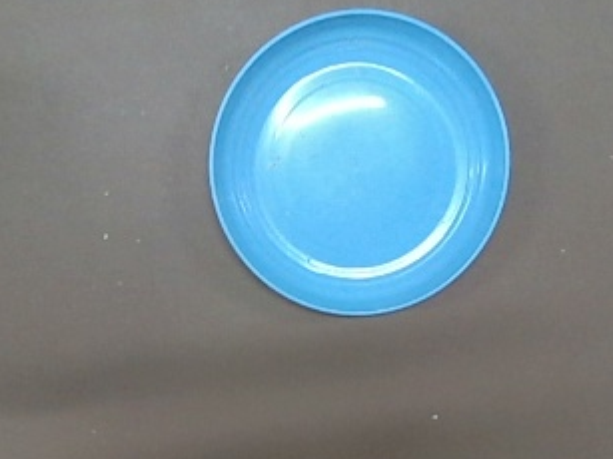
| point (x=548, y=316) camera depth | 22.1in |
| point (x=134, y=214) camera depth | 21.4in |
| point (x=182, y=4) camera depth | 21.1in |
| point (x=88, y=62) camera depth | 21.1in |
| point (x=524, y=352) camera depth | 22.2in |
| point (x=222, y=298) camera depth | 21.6in |
